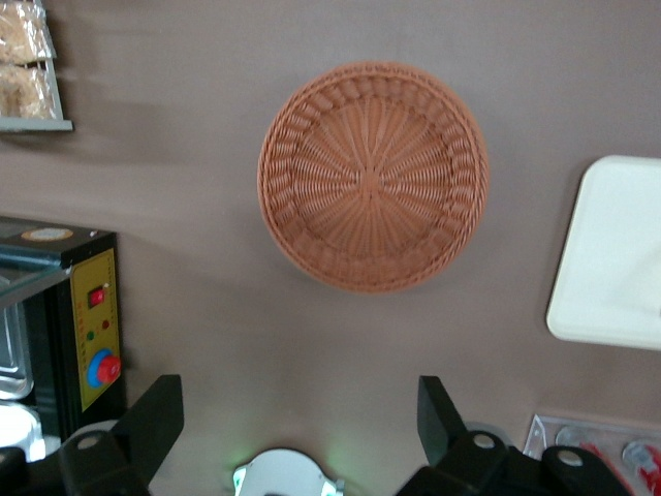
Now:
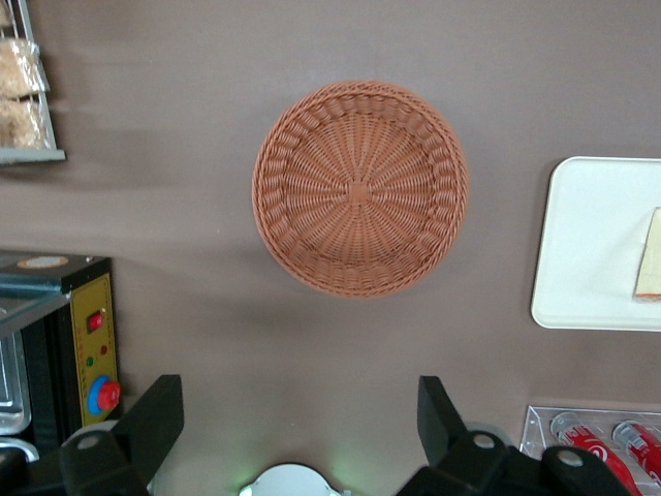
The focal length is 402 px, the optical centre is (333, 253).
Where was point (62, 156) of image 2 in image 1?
[70, 127]
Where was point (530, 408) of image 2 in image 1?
[535, 418]
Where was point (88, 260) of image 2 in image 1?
[92, 235]
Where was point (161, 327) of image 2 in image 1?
[163, 305]
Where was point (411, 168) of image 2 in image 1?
[428, 160]
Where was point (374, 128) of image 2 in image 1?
[391, 114]
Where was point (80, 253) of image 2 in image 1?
[85, 226]
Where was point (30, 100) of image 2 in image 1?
[37, 67]
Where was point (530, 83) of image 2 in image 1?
[568, 72]
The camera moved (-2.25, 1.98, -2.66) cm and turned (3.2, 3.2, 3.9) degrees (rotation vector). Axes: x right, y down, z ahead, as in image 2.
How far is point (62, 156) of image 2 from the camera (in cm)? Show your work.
In image 1: (70, 127)
Lens distortion: small
Without the rotation = (70, 127) rotated by (-3.2, -3.2, -3.9) degrees = (33, 166)
Disparity in x = 33 - 62 = -29 px
Pixels from centre = 33 - 333 = -300 px
Depth = (focal length * move right - pixels from centre * move ahead) / disparity = (402 * (-2.25) - (-300) * (-2.66)) / (-29) = (-904.5 - 798) / (-29) = -1702.5 / (-29) = 58.7 cm
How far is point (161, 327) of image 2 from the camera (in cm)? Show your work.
In image 1: (163, 305)
Lens distortion: small
Without the rotation = (163, 305) rotated by (-3.2, -3.2, -3.9) degrees = (139, 342)
Disparity in x = 139 - 161 = -22 px
Pixels from centre = 139 - 333 = -194 px
Depth = (focal length * move right - pixels from centre * move ahead) / disparity = (402 * (-2.25) - (-194) * (-2.66)) / (-22) = (-904.5 - 516.04) / (-22) = -1420.54 / (-22) = 64.6 cm
